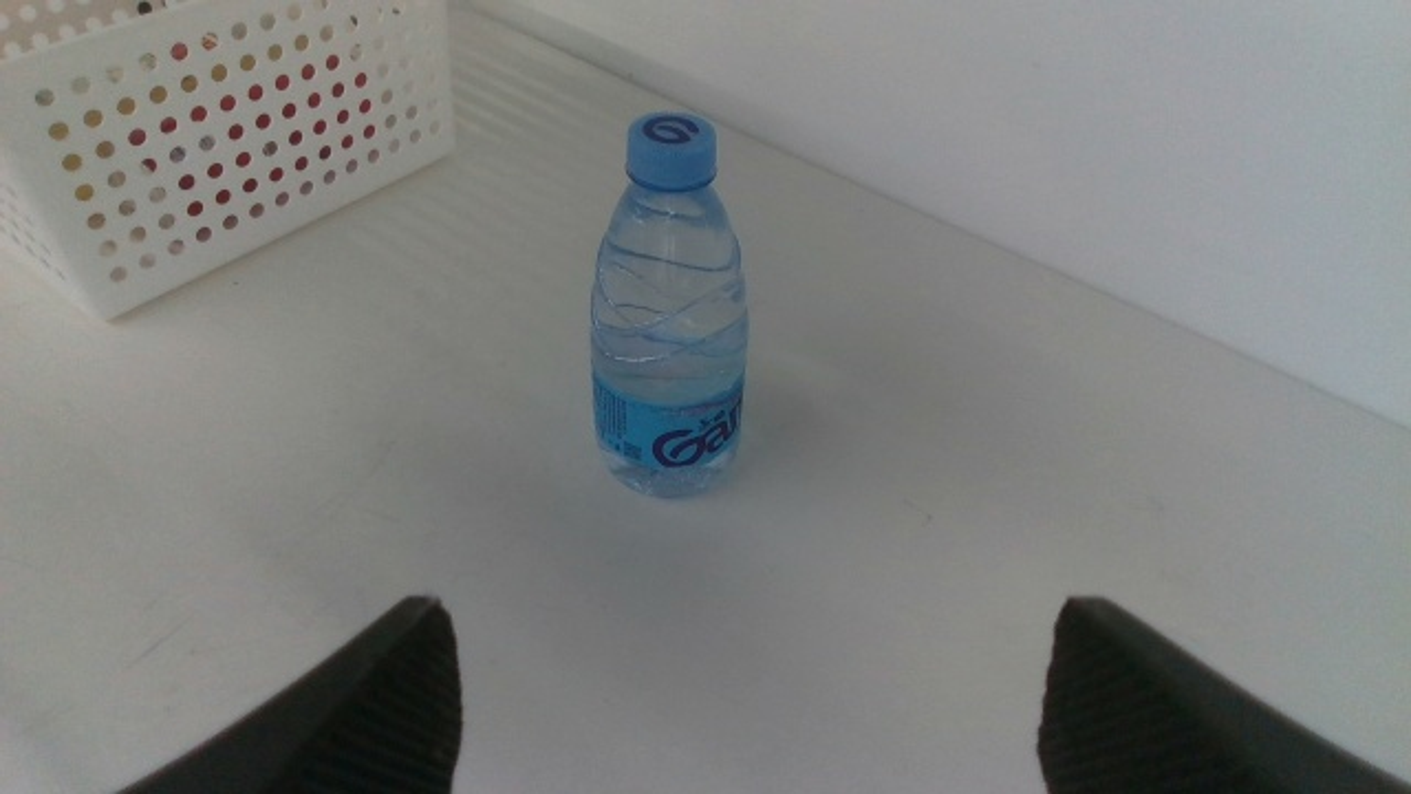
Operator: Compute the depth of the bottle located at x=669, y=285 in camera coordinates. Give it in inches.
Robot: 14.4 inches.
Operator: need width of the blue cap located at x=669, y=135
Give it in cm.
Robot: 3.0 centimetres.
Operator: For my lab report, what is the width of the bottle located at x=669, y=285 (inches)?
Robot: 2.3 inches.
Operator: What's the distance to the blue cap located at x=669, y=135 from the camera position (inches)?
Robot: 13.5 inches.
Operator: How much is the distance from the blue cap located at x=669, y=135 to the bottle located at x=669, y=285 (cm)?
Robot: 5.4 centimetres.
